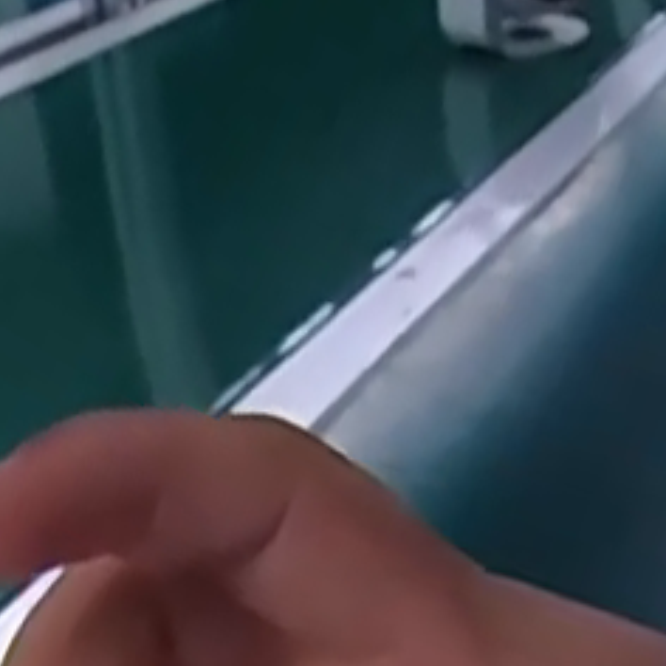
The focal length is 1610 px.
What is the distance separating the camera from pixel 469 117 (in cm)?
120.5

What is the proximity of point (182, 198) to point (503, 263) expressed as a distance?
2.128ft

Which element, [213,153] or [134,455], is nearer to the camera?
[134,455]

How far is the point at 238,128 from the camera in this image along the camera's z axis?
1.342 metres

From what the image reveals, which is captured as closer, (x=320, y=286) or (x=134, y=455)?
(x=134, y=455)

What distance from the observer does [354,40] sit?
133.0 cm

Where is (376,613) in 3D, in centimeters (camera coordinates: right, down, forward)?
(0.5, 3.0, 17.1)

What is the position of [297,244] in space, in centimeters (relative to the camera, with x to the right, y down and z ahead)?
(-2.9, -7.2, 133.0)

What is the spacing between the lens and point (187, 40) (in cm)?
135.7

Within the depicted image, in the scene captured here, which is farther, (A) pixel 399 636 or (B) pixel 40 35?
(B) pixel 40 35

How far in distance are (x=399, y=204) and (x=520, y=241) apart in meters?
0.487

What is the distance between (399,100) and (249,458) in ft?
3.530

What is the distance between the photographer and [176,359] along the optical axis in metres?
1.430

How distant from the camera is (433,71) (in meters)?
1.194

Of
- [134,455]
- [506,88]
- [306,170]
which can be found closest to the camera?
[134,455]

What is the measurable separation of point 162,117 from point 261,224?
12.4 centimetres

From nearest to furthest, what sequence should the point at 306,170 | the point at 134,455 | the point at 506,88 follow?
the point at 134,455 < the point at 506,88 < the point at 306,170

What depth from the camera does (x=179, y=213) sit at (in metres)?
1.383

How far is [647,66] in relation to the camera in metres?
1.125

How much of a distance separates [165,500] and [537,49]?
1.040 m

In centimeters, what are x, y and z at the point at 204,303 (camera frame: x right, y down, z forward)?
(-11.0, -2.5, 139.9)

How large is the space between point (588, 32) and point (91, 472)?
103.2 cm

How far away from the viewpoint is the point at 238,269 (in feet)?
4.502
